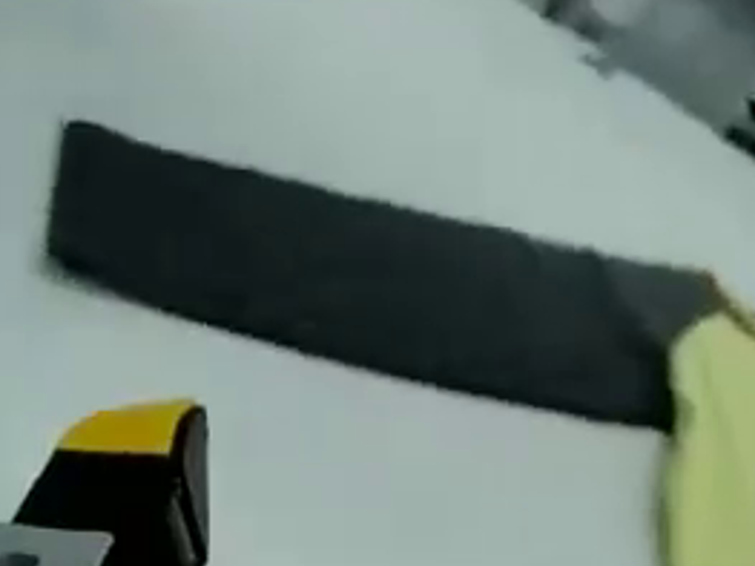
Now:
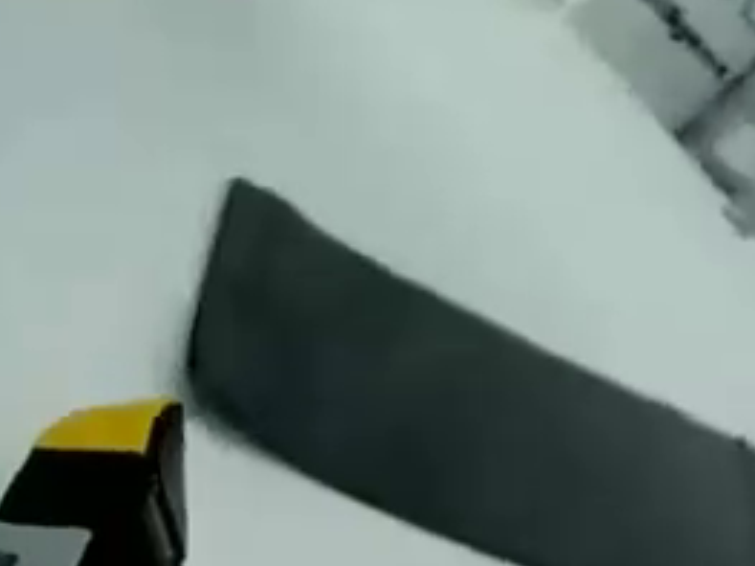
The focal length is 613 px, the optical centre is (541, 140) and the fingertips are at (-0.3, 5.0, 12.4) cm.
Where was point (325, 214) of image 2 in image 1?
[141, 129]
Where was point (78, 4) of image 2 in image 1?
out of view
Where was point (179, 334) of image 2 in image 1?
[44, 234]
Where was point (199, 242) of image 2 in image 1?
[48, 171]
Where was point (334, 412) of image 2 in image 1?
[176, 266]
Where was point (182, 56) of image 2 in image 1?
[19, 52]
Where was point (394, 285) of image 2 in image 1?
[213, 169]
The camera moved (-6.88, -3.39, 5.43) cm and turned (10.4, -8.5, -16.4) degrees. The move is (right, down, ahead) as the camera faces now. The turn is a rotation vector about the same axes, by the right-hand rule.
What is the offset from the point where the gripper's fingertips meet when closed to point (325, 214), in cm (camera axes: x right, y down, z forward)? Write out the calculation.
Match in image 1: (141, 129)
Lens distortion: too large to triangulate
Depth ≈ 21.8 cm
Right of the camera ≈ -8.1 cm
Down from the camera ≈ 2.7 cm
Offset = (right, down, depth) - fingertips = (-8.1, 2.7, 21.8) - (-0.3, 5.0, 12.4) = (-7.8, -2.3, 9.4) cm
Is that point where the fingertips would close? no
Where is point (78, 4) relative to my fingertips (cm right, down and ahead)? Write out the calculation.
Match in image 1: out of view, so can't triangulate
Depth ≈ 17.4 cm
Right of the camera ≈ -17.1 cm
Down from the camera ≈ -5.0 cm
Offset = (right, down, depth) - fingertips = (-17.1, -5.0, 17.4) - (-0.3, 5.0, 12.4) = (-16.8, -10.0, 5.0) cm
Is that point where the fingertips would close? no
